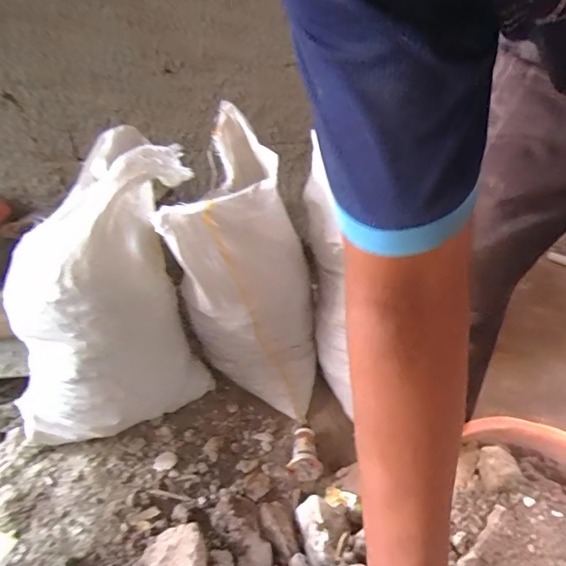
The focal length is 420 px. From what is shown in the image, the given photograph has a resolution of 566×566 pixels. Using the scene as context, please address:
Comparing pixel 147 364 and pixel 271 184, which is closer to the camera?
pixel 271 184

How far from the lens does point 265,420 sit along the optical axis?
91.9cm

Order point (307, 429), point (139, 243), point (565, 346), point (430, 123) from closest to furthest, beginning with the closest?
point (430, 123) < point (139, 243) < point (307, 429) < point (565, 346)

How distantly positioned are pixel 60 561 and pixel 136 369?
0.299m

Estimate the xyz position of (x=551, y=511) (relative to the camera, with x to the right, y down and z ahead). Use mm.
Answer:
(393, 334, 620)

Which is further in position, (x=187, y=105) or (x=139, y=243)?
(x=187, y=105)

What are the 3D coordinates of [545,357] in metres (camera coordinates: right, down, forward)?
(0.635, 0.180, 1.023)

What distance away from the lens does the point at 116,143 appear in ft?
2.606

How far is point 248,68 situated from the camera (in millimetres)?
1022

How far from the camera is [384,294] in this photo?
278 mm

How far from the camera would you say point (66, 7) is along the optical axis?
806 millimetres

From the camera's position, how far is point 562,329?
42.71 inches

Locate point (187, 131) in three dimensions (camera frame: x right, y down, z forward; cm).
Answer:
(-24.9, -39.3, 109.7)

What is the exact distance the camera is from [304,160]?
120.3 centimetres

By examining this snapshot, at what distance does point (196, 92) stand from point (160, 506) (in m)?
0.906

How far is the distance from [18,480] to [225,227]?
22.90 inches

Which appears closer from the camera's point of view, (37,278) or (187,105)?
(37,278)

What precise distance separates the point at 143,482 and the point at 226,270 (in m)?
0.414

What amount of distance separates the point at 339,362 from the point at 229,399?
0.862 feet

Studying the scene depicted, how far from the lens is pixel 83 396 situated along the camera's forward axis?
0.703 metres

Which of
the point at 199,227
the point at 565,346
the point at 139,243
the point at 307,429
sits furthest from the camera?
the point at 565,346

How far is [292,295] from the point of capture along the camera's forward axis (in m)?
0.813

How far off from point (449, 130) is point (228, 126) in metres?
0.646
